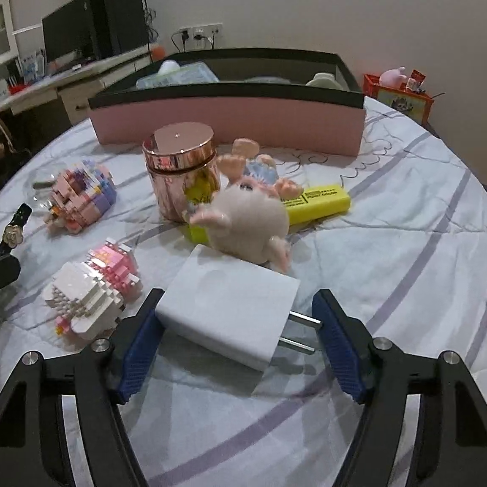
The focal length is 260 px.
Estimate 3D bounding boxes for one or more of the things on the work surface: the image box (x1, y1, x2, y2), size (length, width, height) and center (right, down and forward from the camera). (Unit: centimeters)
- pig figurine: [188, 178, 290, 272]; [4.0, 2.1, 4.7]; [0.1, -0.1, 11.7] cm

